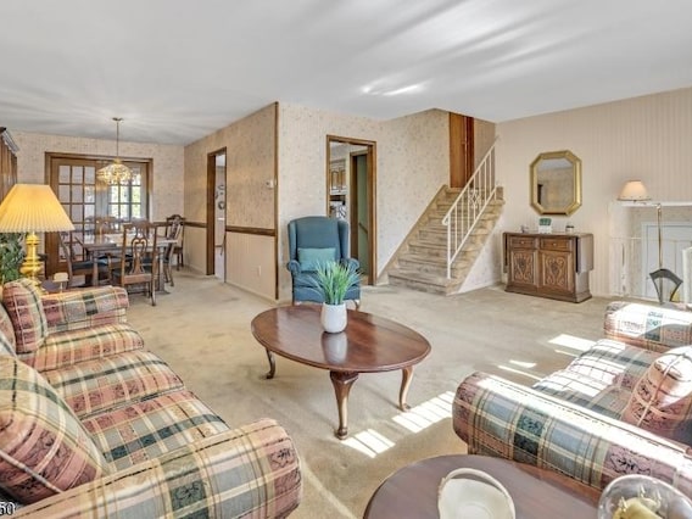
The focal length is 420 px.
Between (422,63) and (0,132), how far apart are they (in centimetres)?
392

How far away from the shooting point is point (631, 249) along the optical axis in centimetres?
552

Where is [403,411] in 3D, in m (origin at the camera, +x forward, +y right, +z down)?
(2.36, 0.32, 0.84)

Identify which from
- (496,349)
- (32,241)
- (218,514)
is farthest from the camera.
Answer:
(496,349)

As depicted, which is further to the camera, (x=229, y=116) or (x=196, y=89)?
(x=229, y=116)

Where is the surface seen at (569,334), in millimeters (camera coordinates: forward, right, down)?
(3853, 2013, 675)

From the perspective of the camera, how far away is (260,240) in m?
5.43

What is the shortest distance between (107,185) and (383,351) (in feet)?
23.4

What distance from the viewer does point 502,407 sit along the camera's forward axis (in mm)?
1215

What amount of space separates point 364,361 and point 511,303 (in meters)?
3.56

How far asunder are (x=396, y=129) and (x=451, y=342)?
12.2 feet

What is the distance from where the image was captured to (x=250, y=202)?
222 inches

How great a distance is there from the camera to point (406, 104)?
16.5ft

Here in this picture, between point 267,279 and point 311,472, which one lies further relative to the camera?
point 267,279

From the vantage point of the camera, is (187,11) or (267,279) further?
(267,279)

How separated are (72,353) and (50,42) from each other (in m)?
2.62

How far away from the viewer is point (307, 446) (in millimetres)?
2013

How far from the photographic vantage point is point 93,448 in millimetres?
955

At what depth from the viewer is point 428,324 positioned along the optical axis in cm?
419

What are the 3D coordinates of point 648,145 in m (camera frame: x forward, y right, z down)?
(5.04, 3.56, -1.34)

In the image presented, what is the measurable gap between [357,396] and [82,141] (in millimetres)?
7078

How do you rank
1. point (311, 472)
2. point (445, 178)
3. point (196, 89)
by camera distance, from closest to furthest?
point (311, 472), point (196, 89), point (445, 178)

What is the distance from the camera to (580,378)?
1.83 metres
